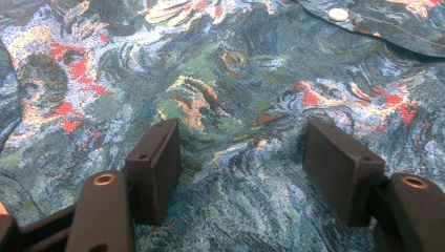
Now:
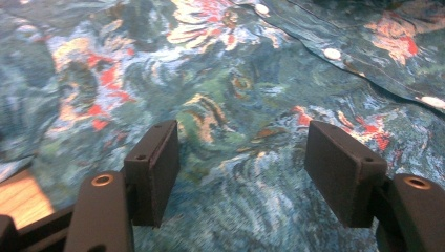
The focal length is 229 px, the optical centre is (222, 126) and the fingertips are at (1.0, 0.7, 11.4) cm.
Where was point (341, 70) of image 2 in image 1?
[351, 33]
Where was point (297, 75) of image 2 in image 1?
[299, 43]
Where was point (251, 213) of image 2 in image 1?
[254, 212]
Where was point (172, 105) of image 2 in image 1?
[155, 93]
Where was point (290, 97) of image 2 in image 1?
[292, 70]
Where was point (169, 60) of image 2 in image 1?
[149, 42]
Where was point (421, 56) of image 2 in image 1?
out of view
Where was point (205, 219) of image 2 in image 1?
[200, 224]
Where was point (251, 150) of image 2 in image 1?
[250, 138]
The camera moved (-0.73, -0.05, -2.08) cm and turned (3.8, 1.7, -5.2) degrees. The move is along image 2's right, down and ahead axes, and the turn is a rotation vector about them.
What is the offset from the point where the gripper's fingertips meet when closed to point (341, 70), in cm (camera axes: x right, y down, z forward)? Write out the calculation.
In image 1: (351, 33)
Lens distortion: small
With the camera's turn undone = (351, 33) rotated by (-3.8, -1.7, 5.2) degrees = (346, 63)
Shift in y = 63 - 70 = -7 px, too small to triangulate
Estimated depth ≈ 17.7 cm
Right of the camera = (x - centre x) · depth / focal length = (341 - 222) · 17.7 / 229 = 9.2 cm
Down from the camera = (y - centre y) · depth / focal length = (70 - 126) · 17.7 / 229 = -4.3 cm
From the fingertips = (right, down, depth) - fingertips = (9.2, -4.3, 17.7) - (1.0, 0.7, 11.4) = (8.2, -5.0, 6.3) cm
Between the fingers? no
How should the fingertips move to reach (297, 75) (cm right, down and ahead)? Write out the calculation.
In image 1: (299, 43)
Lens distortion: small
With the camera's turn undone = (299, 43) rotated by (-3.8, -1.7, 5.2) degrees = (296, 67)
Shift in y = 67 - 75 = -8 px, too small to triangulate
Estimated depth ≈ 17.1 cm
Right of the camera = (x - centre x) · depth / focal length = (297 - 222) · 17.1 / 229 = 5.6 cm
Down from the camera = (y - centre y) · depth / focal length = (75 - 126) · 17.1 / 229 = -3.8 cm
From the fingertips = (right, down, depth) - fingertips = (5.6, -3.8, 17.1) - (1.0, 0.7, 11.4) = (4.6, -4.5, 5.7) cm
Between the fingers? no
